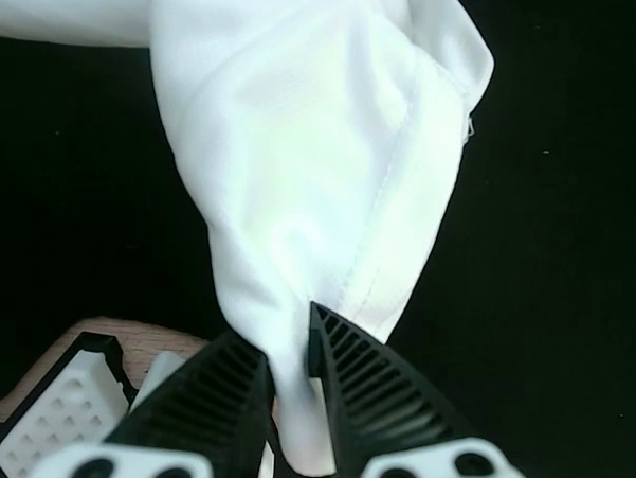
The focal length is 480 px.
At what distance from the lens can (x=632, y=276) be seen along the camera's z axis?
0.219 m

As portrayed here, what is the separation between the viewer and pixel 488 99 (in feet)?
0.617

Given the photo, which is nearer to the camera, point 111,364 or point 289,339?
point 289,339

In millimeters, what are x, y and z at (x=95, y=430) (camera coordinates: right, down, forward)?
(-92, 80, 200)

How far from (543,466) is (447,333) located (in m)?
0.096

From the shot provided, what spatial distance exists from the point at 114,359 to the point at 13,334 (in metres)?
0.042

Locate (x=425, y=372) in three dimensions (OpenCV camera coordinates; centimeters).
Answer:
(5.0, 6.2, 22.3)

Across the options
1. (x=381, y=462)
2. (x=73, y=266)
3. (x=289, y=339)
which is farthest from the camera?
(x=73, y=266)

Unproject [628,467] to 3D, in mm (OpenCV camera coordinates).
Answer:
(163, 120, 253)

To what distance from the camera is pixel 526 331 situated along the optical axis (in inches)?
8.74

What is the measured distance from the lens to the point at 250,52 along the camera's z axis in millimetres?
128

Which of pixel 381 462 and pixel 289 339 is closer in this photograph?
pixel 381 462

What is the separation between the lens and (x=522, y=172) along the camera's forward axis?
0.653 ft

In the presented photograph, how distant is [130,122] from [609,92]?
18.7 cm

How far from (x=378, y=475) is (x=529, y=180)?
0.161 m

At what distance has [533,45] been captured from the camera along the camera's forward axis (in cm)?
18.4

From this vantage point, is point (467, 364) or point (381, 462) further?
point (467, 364)

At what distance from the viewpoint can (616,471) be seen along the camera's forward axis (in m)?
0.253

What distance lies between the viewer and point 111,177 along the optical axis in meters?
0.186

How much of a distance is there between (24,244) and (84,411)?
72 millimetres

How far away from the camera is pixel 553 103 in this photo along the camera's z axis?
191 millimetres

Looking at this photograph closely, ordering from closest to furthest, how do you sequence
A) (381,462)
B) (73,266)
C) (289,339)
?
(381,462) < (289,339) < (73,266)

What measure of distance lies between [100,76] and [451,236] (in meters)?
0.150
